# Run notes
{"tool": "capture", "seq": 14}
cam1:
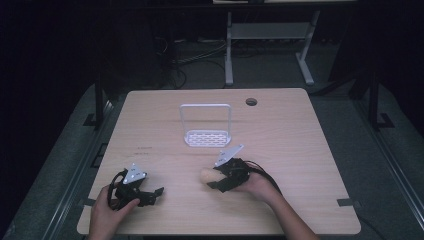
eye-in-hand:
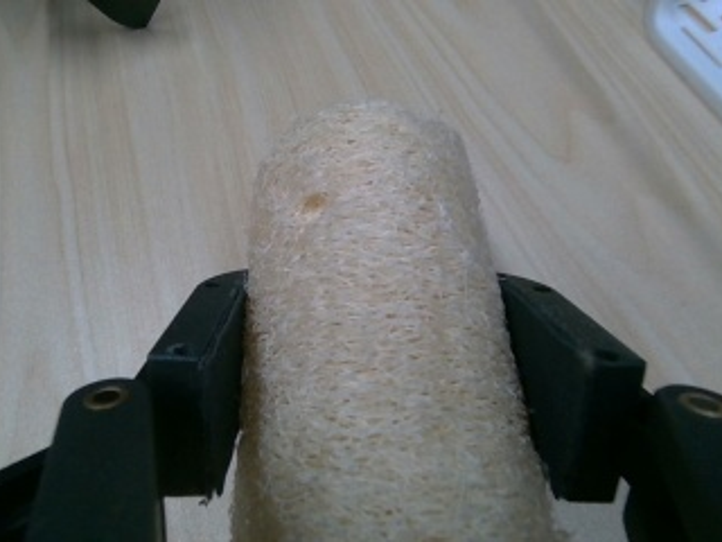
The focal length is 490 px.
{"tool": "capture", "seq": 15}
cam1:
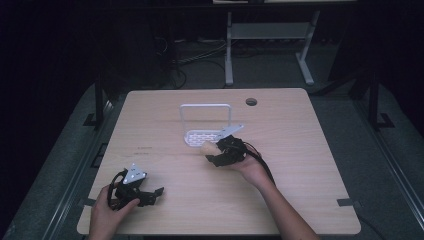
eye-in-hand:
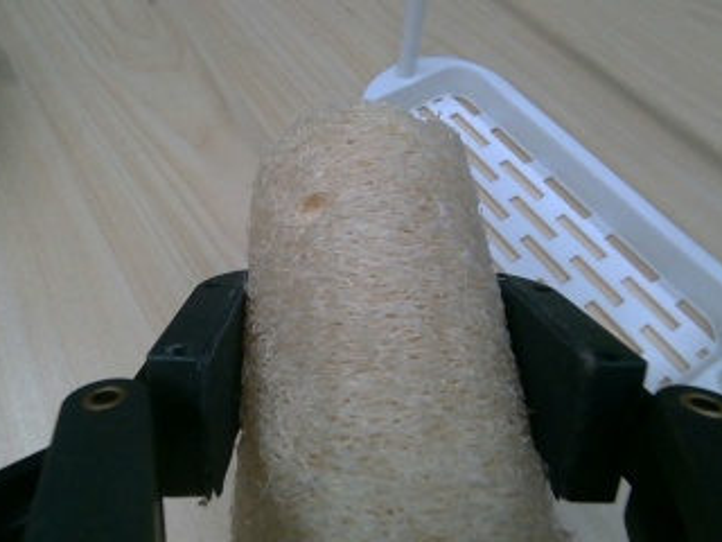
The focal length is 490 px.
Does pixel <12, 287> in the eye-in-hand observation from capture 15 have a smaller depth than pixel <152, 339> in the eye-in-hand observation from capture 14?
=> no
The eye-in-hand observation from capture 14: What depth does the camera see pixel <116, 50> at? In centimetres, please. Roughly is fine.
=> 19 centimeters
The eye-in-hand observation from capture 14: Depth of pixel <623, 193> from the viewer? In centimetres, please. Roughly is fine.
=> 15 centimeters
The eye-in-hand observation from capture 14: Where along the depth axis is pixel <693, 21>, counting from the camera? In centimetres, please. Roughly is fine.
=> 18 centimeters
